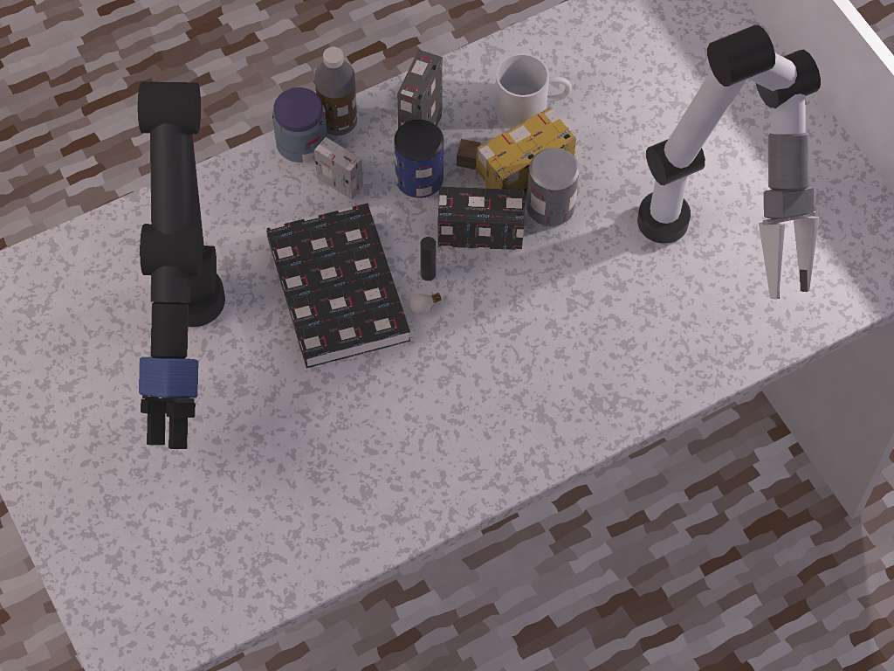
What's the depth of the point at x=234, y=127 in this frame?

4.11 m.

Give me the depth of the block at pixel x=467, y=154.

2.98 m.

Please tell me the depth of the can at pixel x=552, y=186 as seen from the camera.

2.86 m.

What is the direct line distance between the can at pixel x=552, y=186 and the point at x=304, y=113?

0.39 m.

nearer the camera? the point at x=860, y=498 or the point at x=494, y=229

The point at x=494, y=229.

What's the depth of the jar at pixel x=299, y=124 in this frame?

2.92 m.

